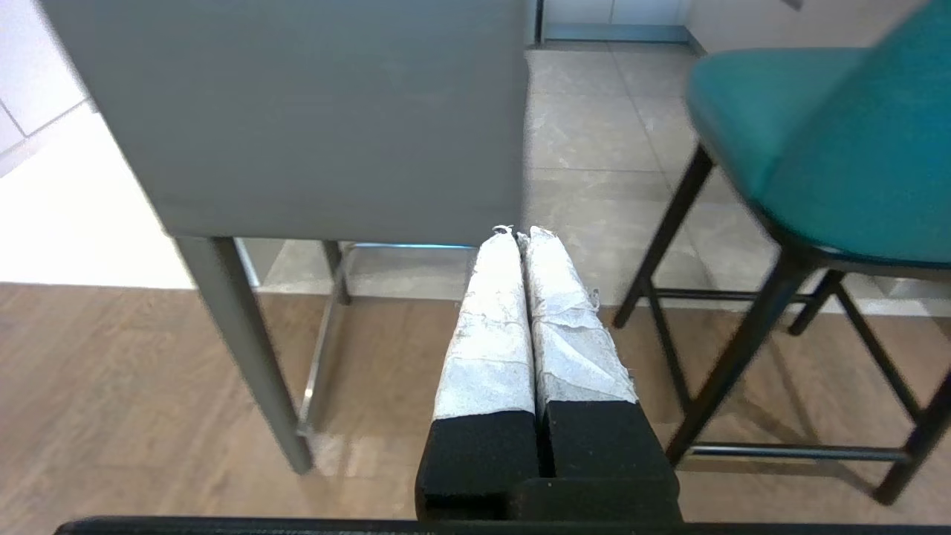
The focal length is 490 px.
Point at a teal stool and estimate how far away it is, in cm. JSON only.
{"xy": [823, 120], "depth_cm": 42.2}
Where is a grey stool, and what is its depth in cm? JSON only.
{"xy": [315, 117], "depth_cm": 41.0}
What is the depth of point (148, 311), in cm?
116.1
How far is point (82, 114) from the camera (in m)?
1.85
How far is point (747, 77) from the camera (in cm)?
62.9
